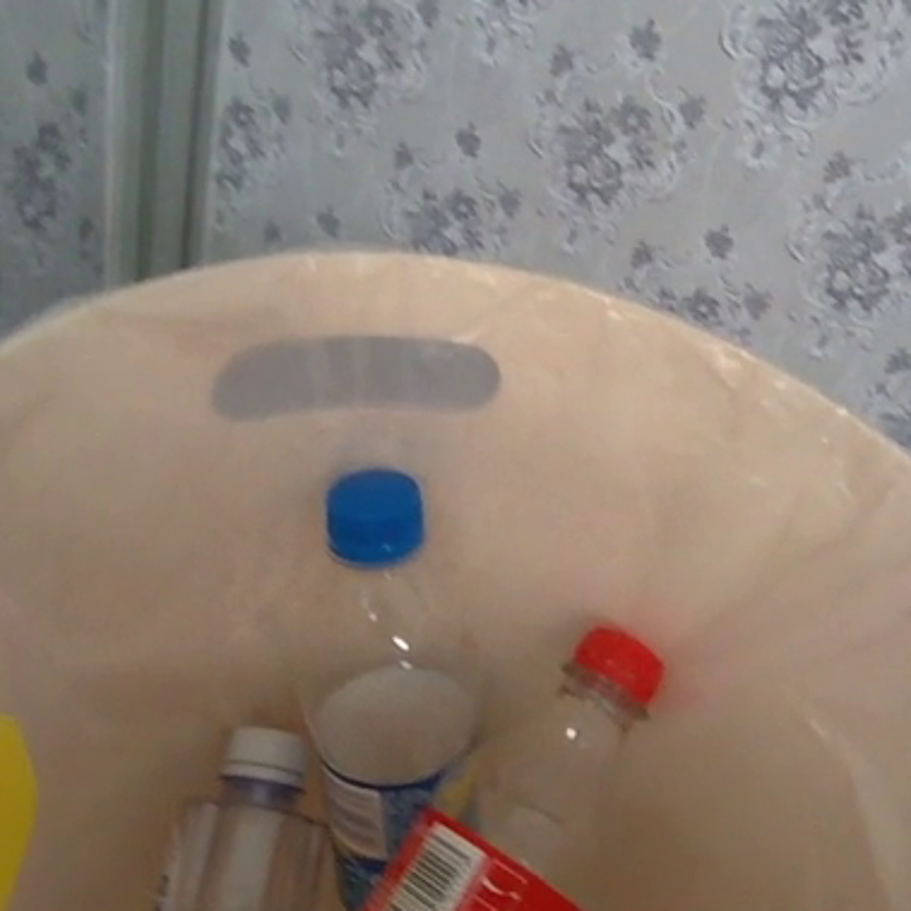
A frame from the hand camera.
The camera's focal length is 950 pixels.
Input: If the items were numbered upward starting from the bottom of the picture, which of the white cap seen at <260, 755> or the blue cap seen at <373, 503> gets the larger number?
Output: the blue cap
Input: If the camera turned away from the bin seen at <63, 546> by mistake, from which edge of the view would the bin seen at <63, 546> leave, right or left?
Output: left
